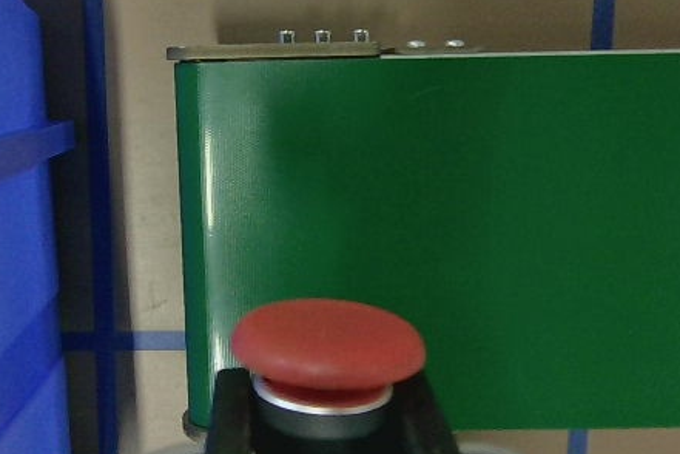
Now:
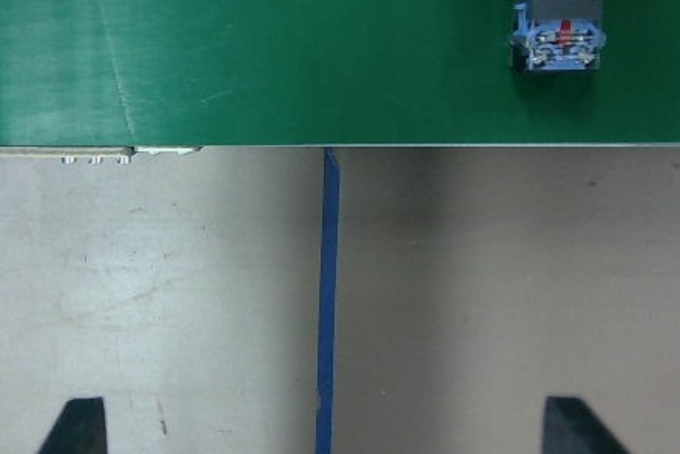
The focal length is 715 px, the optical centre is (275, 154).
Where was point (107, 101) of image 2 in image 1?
hidden
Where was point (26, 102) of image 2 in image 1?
hidden
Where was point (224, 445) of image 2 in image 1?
out of view
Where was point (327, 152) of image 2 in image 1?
hidden
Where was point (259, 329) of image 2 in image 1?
out of view
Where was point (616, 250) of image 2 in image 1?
out of view
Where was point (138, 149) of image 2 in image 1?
hidden
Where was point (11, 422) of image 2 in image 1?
out of view
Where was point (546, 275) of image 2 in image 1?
out of view
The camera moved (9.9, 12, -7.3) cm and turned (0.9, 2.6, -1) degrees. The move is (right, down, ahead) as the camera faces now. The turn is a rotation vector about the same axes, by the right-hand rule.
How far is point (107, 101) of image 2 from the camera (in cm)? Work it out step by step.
Match in image 1: hidden, so can't triangulate
Depth: about 35.9 cm
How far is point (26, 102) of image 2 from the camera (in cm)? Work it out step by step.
Match in image 1: hidden, so can't triangulate
Depth: about 35.8 cm
